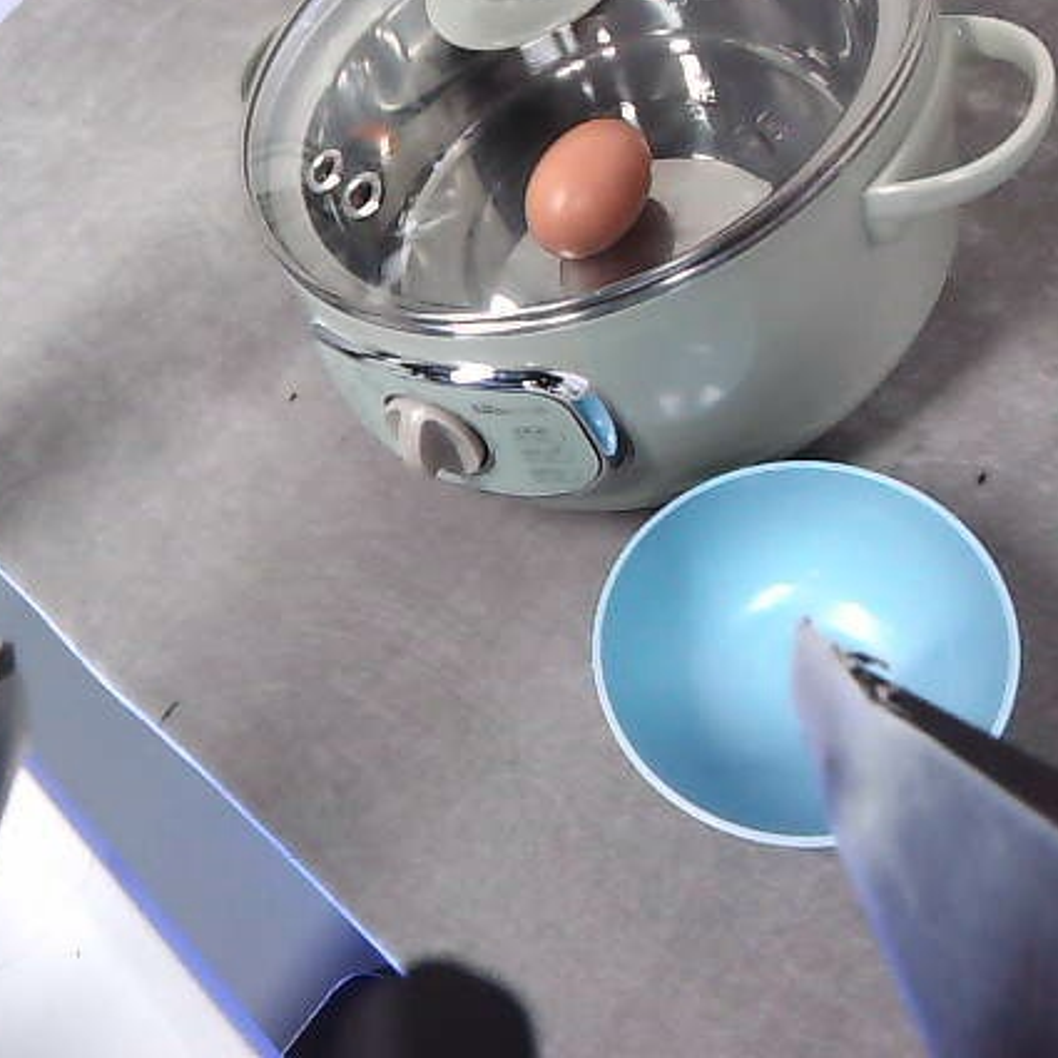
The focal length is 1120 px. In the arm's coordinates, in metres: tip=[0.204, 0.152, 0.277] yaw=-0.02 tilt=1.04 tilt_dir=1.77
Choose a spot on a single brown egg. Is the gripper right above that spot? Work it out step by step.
Single brown egg: pixel (586, 187)
Spot straight below the gripper: (713, 1039)
Offset right in the image ≈ 0.005 m, after correcting for the viewing angle (in raw pixels, the point is left of the landing spot)
Offset up in the image ≈ 0.269 m
Image right, in the arm's axes = (cos(yaw), sin(yaw)) = (cos(-0.02), sin(-0.02)) = (1.000, -0.020)
Image up, in the arm's axes = (-sin(yaw), cos(yaw)) = (0.020, 1.000)
Move = offset right × image right + offset up × image up = 0.005 × (1.000, -0.020) + 0.269 × (0.020, 1.000) = (0.010, 0.269) m
Goal = tip + move = (0.204, 0.152) + (0.010, 0.269) = (0.214, 0.421) m
Length of the move = √(0.010² + 0.269²) = 0.269 m
Lined up (within 0.02 m)? 0.269 ≥ 0.02, so no
